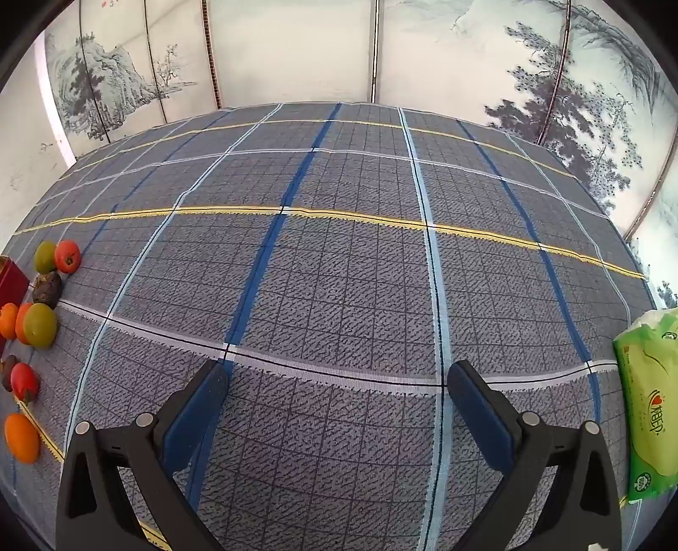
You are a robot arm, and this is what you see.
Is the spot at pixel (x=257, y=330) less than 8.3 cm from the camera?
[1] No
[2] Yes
1

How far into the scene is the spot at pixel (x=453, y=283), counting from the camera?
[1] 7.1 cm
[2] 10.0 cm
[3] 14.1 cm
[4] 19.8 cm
3

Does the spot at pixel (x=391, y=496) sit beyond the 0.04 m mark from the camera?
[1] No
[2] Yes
2

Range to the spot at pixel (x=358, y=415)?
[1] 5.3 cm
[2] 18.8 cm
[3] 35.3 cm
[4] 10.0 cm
4

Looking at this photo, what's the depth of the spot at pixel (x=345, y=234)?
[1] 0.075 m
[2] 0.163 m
2

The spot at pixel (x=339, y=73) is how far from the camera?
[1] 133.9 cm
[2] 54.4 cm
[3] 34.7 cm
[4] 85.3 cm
2

